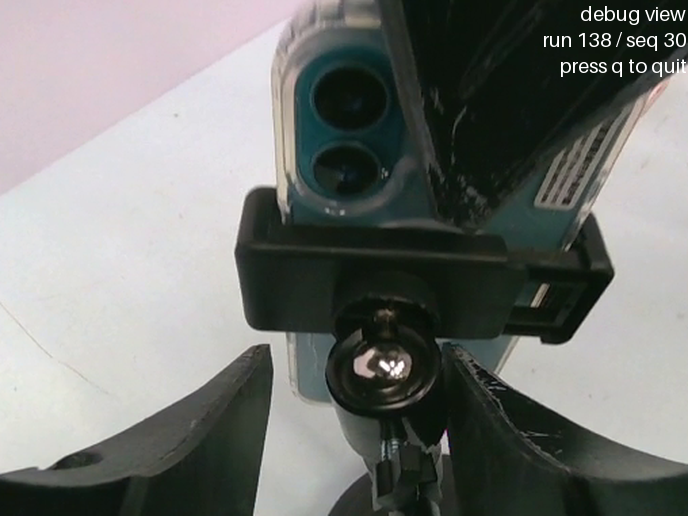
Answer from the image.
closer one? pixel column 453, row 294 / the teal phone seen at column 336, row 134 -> The teal phone seen at column 336, row 134
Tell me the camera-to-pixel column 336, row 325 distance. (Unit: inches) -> 5.4 inches
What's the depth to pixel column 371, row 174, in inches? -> 5.0 inches
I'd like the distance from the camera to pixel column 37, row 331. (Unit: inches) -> 16.0 inches
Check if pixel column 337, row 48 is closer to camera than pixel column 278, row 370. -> Yes
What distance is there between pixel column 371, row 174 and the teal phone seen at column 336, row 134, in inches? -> 0.5 inches
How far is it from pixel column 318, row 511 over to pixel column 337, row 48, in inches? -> 9.1 inches
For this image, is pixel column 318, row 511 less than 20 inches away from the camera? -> Yes
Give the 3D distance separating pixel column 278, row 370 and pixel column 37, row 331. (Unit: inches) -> 8.1 inches
